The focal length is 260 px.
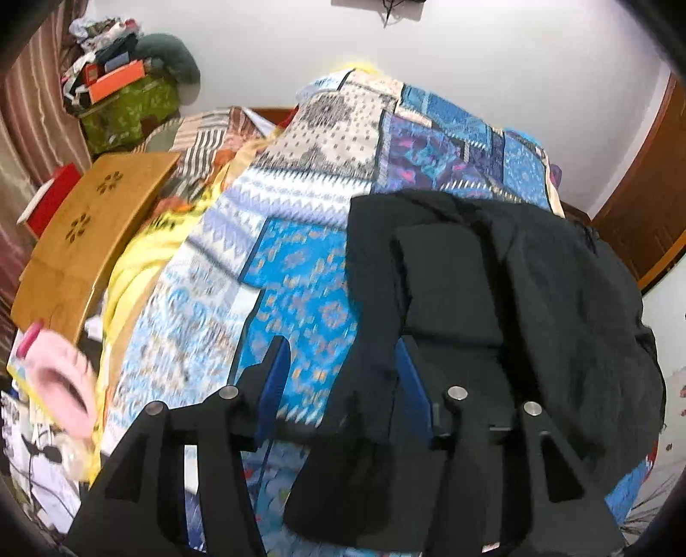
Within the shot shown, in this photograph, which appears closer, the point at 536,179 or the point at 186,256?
the point at 186,256

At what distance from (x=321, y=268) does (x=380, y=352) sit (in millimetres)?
137

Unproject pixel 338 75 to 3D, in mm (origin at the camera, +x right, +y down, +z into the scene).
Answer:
(-13, -458, 470)

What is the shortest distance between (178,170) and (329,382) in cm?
70.3

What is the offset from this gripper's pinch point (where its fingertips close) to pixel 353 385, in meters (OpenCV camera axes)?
(0.009, 0.067, 0.102)

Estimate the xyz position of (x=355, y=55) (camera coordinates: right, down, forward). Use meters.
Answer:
(0.056, -1.076, 0.943)

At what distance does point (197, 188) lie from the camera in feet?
1.82

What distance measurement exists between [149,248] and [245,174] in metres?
0.23

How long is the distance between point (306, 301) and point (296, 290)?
0.067ft

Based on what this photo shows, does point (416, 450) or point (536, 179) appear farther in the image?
point (536, 179)

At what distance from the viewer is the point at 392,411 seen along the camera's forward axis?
0.695 ft

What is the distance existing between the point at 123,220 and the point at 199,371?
36.1cm

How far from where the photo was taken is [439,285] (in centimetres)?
27.3

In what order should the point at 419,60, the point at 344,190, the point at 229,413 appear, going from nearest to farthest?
the point at 229,413, the point at 344,190, the point at 419,60

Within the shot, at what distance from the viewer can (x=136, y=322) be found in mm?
195

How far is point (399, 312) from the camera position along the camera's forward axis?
0.27 meters

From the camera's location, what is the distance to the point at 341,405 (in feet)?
0.73

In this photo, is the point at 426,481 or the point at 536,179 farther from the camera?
the point at 536,179

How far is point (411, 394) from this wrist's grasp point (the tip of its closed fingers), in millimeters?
51

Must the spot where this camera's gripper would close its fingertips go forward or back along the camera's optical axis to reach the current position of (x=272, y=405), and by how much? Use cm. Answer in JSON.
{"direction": "back", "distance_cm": 5.0}

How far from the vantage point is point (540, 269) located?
27.2 cm

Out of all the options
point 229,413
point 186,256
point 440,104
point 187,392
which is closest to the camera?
point 229,413

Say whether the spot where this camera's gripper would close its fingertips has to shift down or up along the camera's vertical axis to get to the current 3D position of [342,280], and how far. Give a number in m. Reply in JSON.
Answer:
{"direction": "up", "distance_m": 0.030}

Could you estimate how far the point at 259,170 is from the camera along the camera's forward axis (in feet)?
1.39

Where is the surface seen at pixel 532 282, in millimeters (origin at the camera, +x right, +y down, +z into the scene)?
(229, 7, 261)

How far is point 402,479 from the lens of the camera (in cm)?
16.8

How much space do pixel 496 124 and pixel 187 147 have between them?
1544 mm
